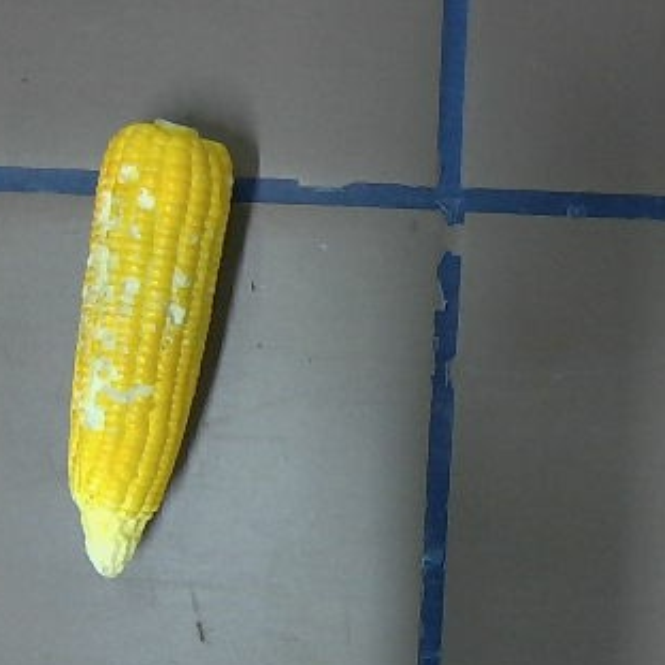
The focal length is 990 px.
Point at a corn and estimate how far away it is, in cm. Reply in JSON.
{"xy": [165, 184], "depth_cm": 35.8}
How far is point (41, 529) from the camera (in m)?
0.430
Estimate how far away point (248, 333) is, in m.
0.416
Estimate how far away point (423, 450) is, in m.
0.426
